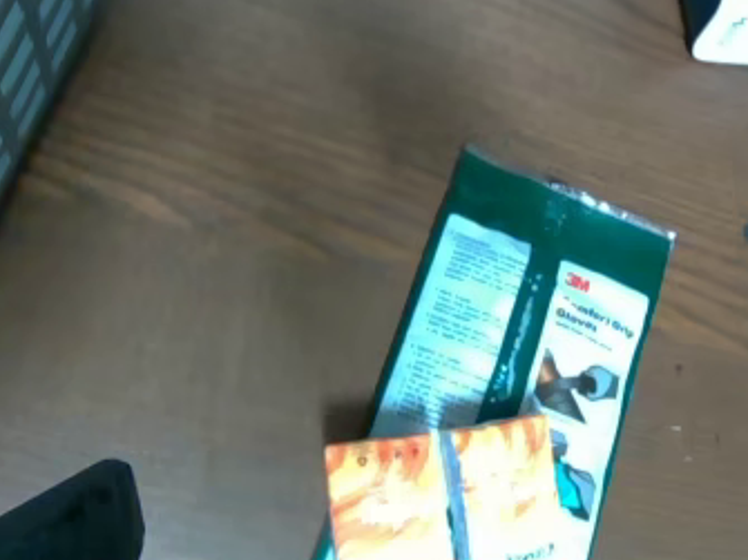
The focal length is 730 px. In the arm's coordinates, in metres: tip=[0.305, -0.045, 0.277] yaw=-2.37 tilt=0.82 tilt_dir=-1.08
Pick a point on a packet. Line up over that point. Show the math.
Packet: pixel (385, 471)
Where the gripper would land: (283, 490)
Gap right in the picture ~ 0.043 m
Gap up in the picture ~ 0.010 m
Picture right, in the arm's axes = (cos(yaw), sin(yaw)) = (cos(-2.37), sin(-2.37)) = (-0.717, -0.697)
Picture up, in the arm's axes = (-sin(yaw), cos(yaw)) = (0.697, -0.717)
Move = gap right * picture right + gap up * picture up = 0.043 * (-0.717, -0.697) + 0.010 * (0.697, -0.717) = (-0.024, -0.037) m
Target = tip + move = (0.305, -0.045) + (-0.024, -0.037) = (0.281, -0.082) m
Distance to move = sqrt((-0.024)**2 + (-0.037)**2) = 0.044 m
Lined up to begin with (within 0.02 m)? 0.044 >= 0.02, so no
